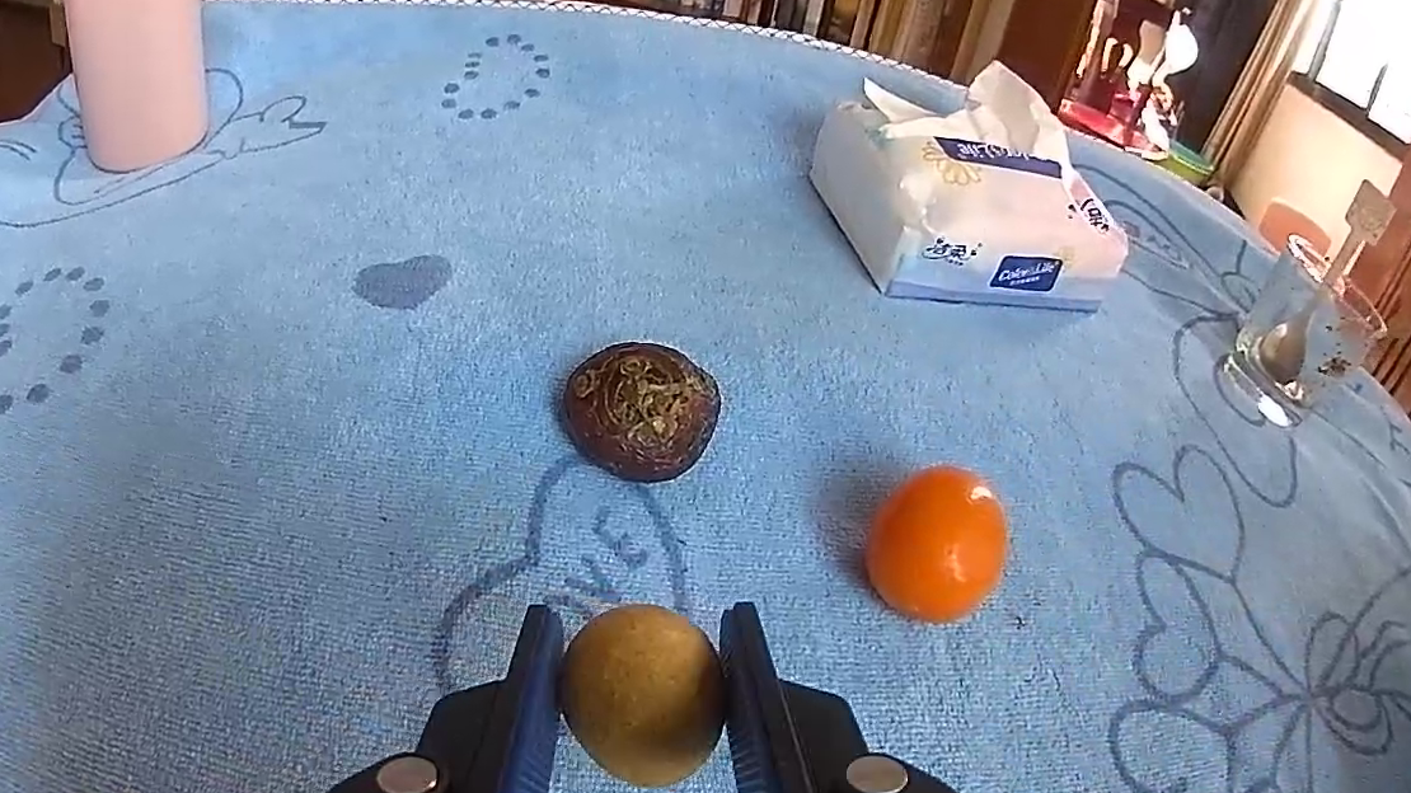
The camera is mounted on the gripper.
Were this image turned on its side counterclockwise, would the small yellow-brown fruit located at x=641, y=693 be shown below or above the small orange located at x=937, y=540?

below

If the small orange located at x=937, y=540 were shoved to the right across the picture, would it head toward the edge or the middle?

the edge

If this photo were converted to a disparity image with closer points shown lighter, which would be lighter, the dark wrinkled fruit located at x=641, y=409 or the small yellow-brown fruit located at x=641, y=693?

the small yellow-brown fruit

